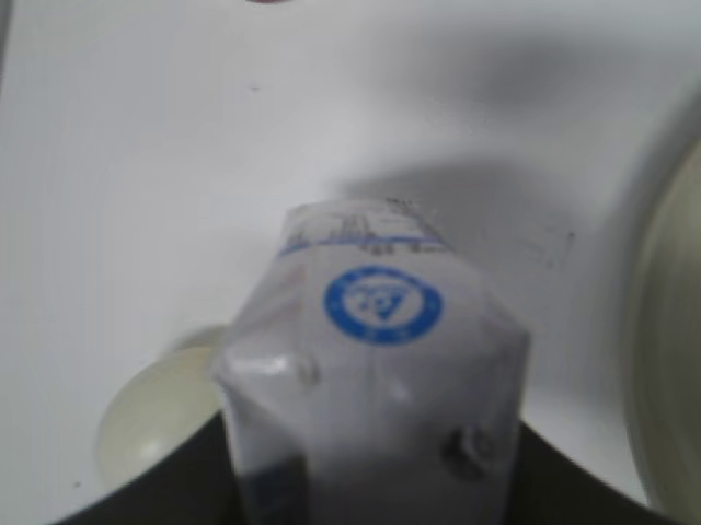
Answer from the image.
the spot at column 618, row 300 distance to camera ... 6.3 in.
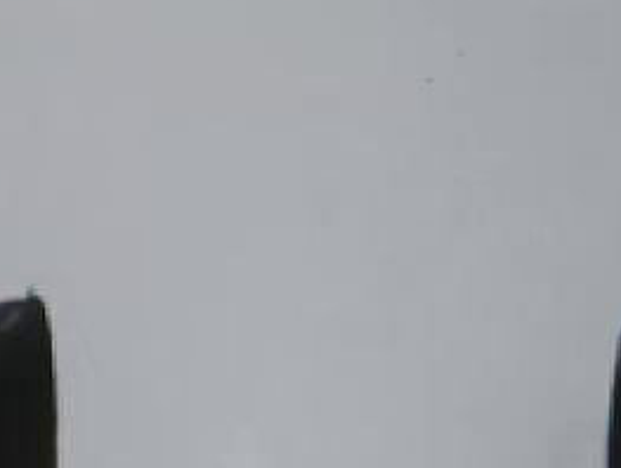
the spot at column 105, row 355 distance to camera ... 13.2 in.
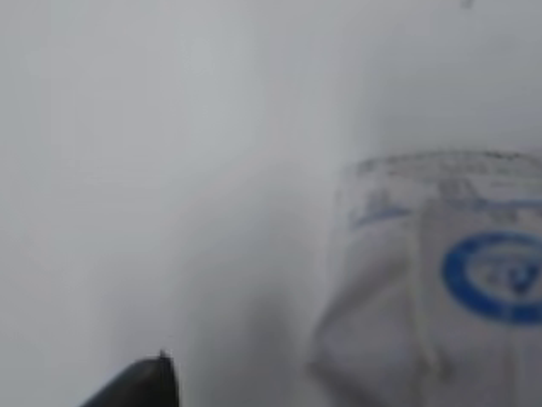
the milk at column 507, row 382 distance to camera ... 3.0 in.
